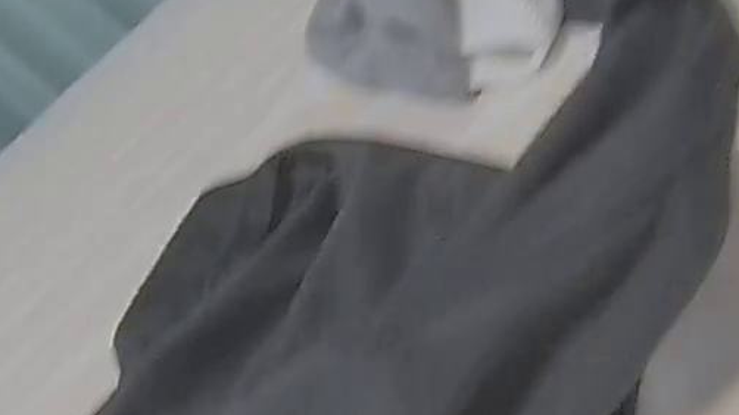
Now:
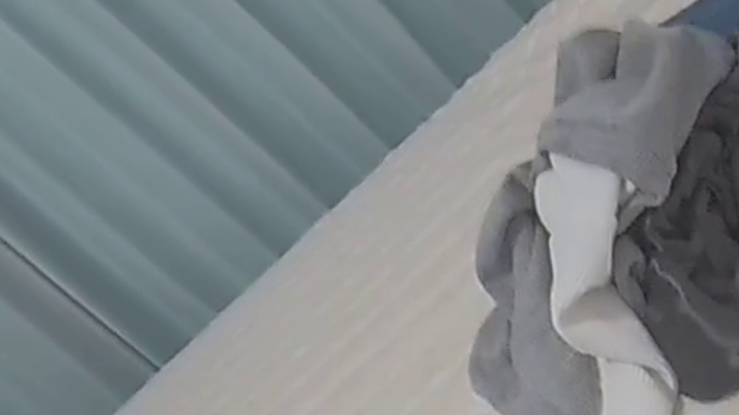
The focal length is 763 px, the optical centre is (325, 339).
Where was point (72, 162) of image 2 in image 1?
out of view
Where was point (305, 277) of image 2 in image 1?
[157, 37]
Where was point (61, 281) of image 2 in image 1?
out of view
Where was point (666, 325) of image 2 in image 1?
out of view
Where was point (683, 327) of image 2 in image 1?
out of view
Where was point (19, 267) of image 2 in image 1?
out of view
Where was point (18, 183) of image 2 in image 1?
out of view
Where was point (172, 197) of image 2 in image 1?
out of view
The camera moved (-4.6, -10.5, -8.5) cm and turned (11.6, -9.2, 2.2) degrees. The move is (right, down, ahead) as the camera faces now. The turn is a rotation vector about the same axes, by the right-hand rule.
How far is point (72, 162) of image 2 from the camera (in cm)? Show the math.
Same point in image 1: out of view, so can't triangulate
Estimated depth ≈ 169.1 cm
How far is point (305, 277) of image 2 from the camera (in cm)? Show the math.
Same point in image 1: (157, 37)
Lens distortion: too large to triangulate
Estimated depth ≈ 118.8 cm
